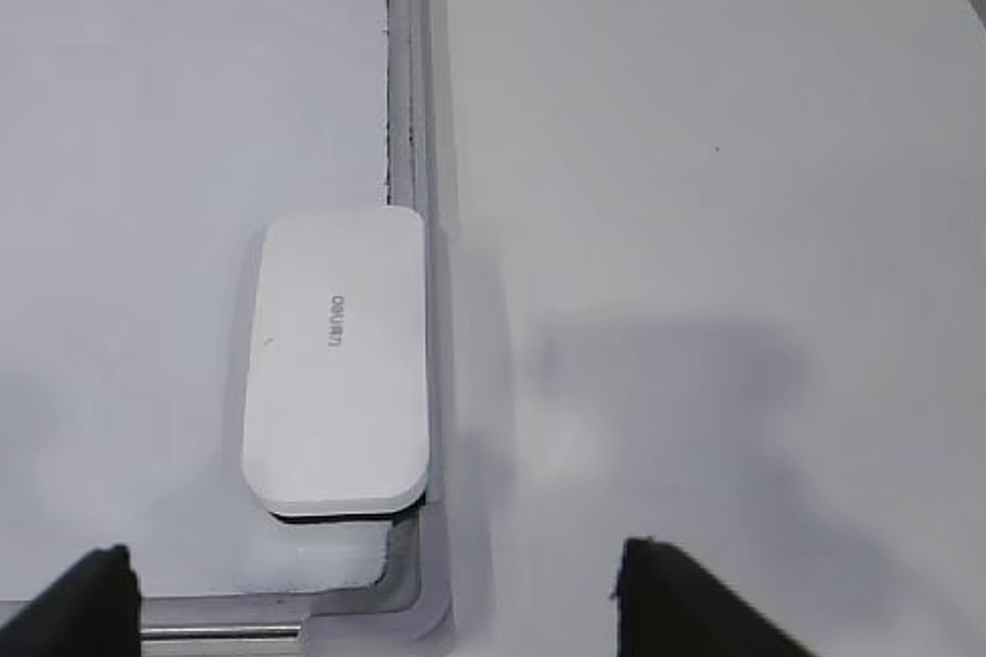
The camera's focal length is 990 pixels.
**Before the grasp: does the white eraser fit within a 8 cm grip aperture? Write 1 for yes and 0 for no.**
1

